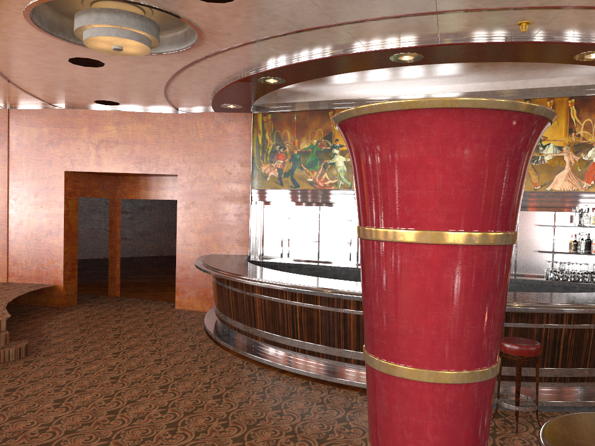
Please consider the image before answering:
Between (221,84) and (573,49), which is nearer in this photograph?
(573,49)

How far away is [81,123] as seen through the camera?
919 centimetres

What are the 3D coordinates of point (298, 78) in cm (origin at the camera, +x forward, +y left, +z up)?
(656, -1, 194)

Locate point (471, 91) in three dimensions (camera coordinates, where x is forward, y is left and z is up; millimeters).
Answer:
(7638, -2580, 2057)

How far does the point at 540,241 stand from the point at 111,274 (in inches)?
310

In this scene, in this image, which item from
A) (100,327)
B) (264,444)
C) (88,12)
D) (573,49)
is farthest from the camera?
(100,327)

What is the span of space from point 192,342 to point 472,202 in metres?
6.70

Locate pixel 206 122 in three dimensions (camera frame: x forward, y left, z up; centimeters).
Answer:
(911, 161, 190)

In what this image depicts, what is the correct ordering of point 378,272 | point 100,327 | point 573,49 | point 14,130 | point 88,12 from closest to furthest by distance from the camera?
point 378,272
point 88,12
point 573,49
point 100,327
point 14,130

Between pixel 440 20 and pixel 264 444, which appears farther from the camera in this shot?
pixel 440 20

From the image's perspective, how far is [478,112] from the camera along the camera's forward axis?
760 mm

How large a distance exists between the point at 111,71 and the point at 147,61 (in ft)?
2.53

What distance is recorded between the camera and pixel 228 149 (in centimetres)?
906

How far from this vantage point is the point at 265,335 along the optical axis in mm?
6249

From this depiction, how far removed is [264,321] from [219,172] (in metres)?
3.67

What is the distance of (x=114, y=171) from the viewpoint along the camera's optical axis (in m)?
9.27

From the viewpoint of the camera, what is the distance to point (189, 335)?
7.49m

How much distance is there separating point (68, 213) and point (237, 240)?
3133 mm

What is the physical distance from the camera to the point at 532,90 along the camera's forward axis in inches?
288

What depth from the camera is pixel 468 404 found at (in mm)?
849

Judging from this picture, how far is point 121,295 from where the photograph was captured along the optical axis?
1099cm

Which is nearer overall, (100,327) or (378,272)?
(378,272)

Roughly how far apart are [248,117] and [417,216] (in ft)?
27.9
